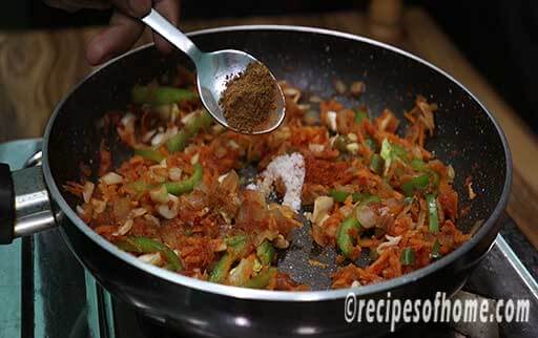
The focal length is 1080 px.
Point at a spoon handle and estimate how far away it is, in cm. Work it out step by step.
Location: (172, 35)
Opposite edges: (147, 15), (200, 57)
Apparent span = √((200 − 147)² + (57 − 15)²) = 68 px
Actual span ≈ 3.6 cm
Distance = focal length × actual span / apparent span = 1080 × 3.6 / 68 = 57.2 cm
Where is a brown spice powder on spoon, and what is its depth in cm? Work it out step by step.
Location: (249, 98)
Opposite edges: (236, 128), (263, 65)
Apparent span = √((263 − 236)² + (128 − 65)²) = 69 px
Actual span ≈ 3.8 cm
Distance = focal length × actual span / apparent span = 1080 × 3.8 / 69 = 59.5 cm
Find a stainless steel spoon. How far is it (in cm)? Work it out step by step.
Location: (214, 71)
Opposite edges: (148, 14), (276, 127)
Apparent span = √((276 − 148)² + (127 − 14)²) = 171 px
Actual span ≈ 9.5 cm
Distance = focal length × actual span / apparent span = 1080 × 9.5 / 171 = 60.0 cm
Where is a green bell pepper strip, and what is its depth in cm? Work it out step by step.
Location: (150, 249)
Opposite edges: (117, 241), (182, 265)
Apparent span = √((182 − 117)² + (265 − 241)²) = 69 px
Actual span ≈ 3.5 cm
Distance = focal length × actual span / apparent span = 1080 × 3.5 / 69 = 54.8 cm
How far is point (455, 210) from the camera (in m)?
0.585
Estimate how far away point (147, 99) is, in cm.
64.6
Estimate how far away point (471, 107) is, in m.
0.599
